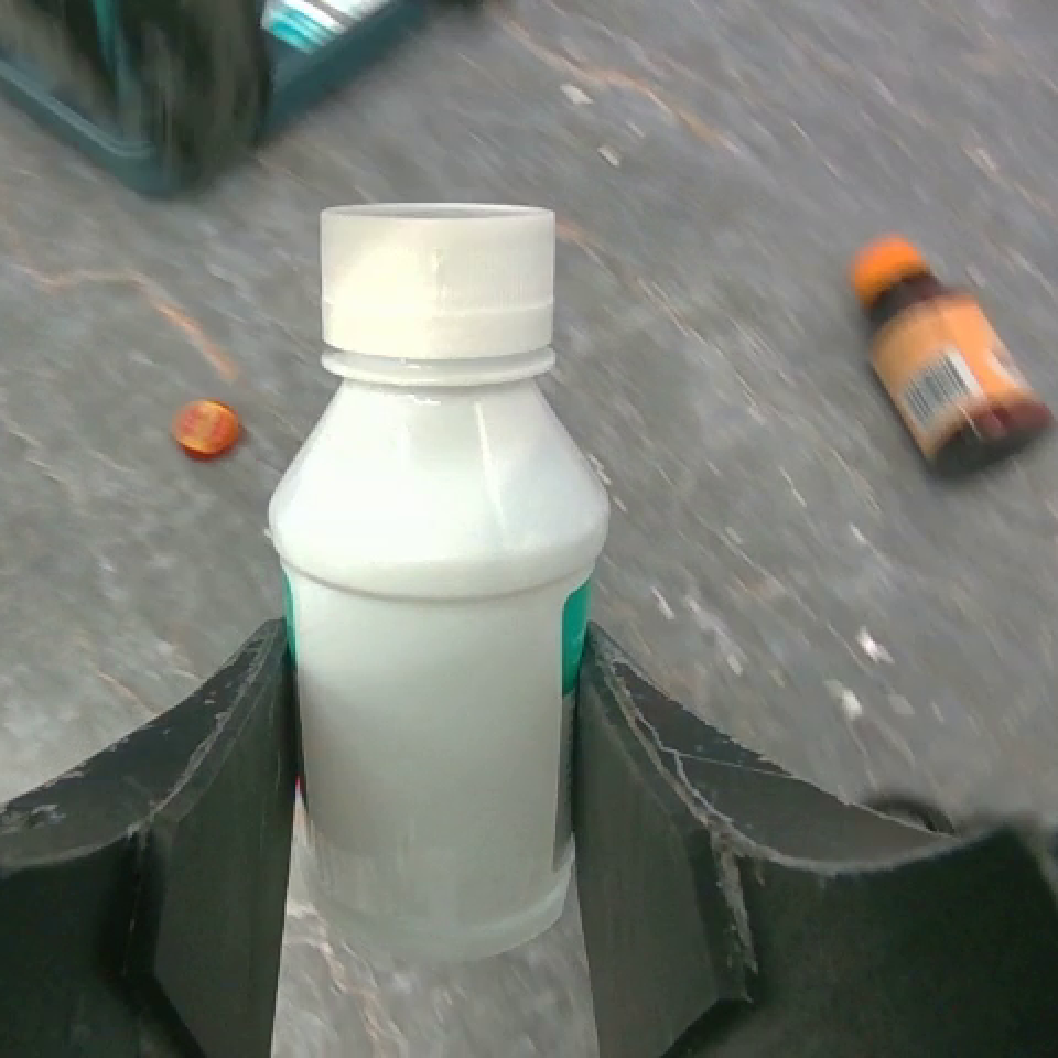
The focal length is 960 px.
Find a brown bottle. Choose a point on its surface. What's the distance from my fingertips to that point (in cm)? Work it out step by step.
Where the fingertips would meet: at (434, 639), depth ≈ 15.0 cm
Brown bottle: at (973, 408), depth ≈ 34.8 cm
Forward = object depth - fingertip depth = 34.8 - 15.0 = 19.8 cm
Right of the fingertips ≈ 19.5 cm
Down from the fingertips ≈ -6.2 cm
Distance = √(forward² + right² + down²) = √(19.8² + 19.5² + (-6.2)²) = 28.5 cm
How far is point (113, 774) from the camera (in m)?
0.087
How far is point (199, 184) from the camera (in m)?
0.462
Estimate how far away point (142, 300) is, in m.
0.427
